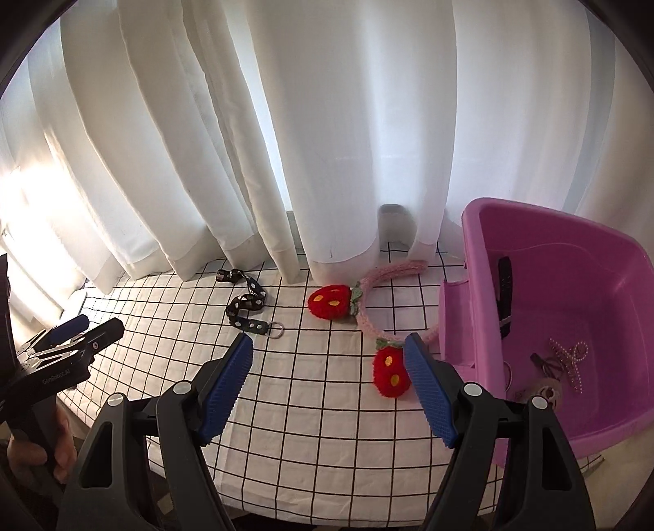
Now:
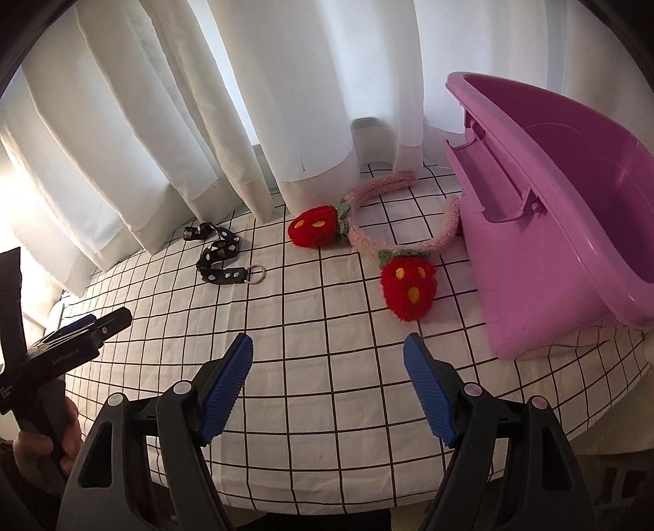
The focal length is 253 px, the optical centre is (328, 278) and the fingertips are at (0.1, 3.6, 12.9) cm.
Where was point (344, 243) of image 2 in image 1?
[352, 321]
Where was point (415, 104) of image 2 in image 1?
[437, 207]
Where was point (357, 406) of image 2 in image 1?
[336, 450]
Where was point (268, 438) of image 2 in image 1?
[264, 460]
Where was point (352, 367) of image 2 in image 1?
[338, 421]
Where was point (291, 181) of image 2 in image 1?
[319, 262]
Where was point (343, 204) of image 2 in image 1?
[358, 288]
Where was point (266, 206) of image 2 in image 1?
[293, 271]
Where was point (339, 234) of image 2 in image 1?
[349, 314]
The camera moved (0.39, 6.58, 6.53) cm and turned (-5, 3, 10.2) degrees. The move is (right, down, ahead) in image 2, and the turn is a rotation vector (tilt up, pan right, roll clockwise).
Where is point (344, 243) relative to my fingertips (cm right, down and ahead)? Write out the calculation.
Same point in image 1: (352, 321)
Lens distortion: small
Corrected for the turn = (352, 321) rotated by (5, -3, -10.2) degrees = (344, 295)
Disparity in y = 295 − 243 = 52 px
Pixels from centre = 295 − 278 = 17 px
Depth = (focal length × move down − pixels from centre × move ahead) ÷ disparity = (253 × 6.58 − 17 × 6.53) ÷ 52 = (1664.74 − 111.01) ÷ 52 = 1553.73 ÷ 52 = 29.9 cm
Right of the camera = (x − centre x) × depth ÷ focal length = (344 − 328) × 29.9 ÷ 253 = 1.9 cm
Down from the camera = (y − centre y) × depth ÷ focal length = (243 − 278) × 29.9 ÷ 253 = -4.1 cm
From the fingertips = (right, down, depth) − fingertips = (1.9, -4.1, 29.9) − (0.1, 3.6, 12.9) = (1.8, -7.7, 17.0) cm
If I closed now, would that point be between the fingertips? no
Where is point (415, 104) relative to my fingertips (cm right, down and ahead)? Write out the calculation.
Same point in image 1: (437, 207)
Lens distortion: too large to triangulate
Depth by eye ≈ 21.2 cm
Right of the camera ≈ 9.4 cm
Down from the camera ≈ -18.7 cm
From the fingertips = (right, down, depth) − fingertips = (9.4, -18.7, 21.2) − (0.1, 3.6, 12.9) = (9.3, -22.3, 8.3) cm
If I closed now, would that point be between the fingertips? no
